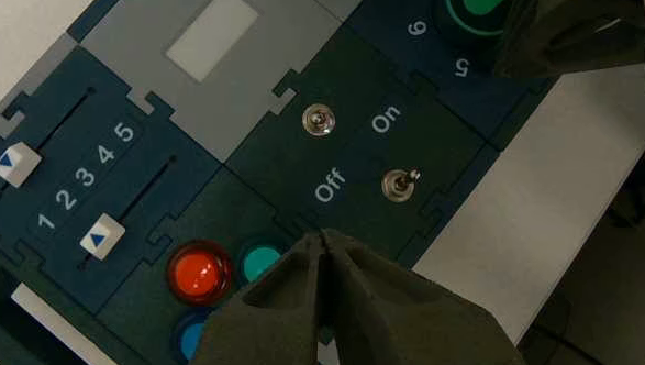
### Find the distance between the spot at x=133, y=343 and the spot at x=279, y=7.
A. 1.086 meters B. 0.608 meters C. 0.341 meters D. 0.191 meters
D

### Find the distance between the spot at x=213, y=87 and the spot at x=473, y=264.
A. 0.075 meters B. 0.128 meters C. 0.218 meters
C

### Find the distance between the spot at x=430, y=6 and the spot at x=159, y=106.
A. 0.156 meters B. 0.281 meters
A

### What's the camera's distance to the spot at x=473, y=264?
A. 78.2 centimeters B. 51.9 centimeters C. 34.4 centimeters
C

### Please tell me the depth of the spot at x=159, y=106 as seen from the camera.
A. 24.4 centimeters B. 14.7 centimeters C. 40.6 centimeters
A

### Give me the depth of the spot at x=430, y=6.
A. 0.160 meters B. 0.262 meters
B

